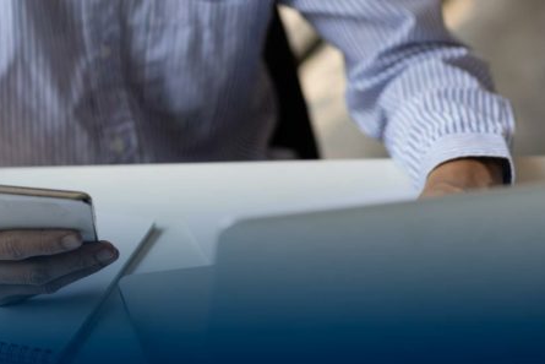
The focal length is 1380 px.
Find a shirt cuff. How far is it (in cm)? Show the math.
Location: (467, 151)
Opposite edges: (424, 156), (508, 150)
Apparent size = sqrt((508 - 424)**2 + (156 - 150)**2) = 84 px
True size ~ 8.0 cm
Depth = focal length * true size / apparent size = 1380 * 8.0 / 84 = 131.4 cm
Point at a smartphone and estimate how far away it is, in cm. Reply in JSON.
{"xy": [37, 210], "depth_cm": 98.0}
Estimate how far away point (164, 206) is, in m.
1.24
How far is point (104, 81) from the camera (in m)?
1.54
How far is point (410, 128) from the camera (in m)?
1.38
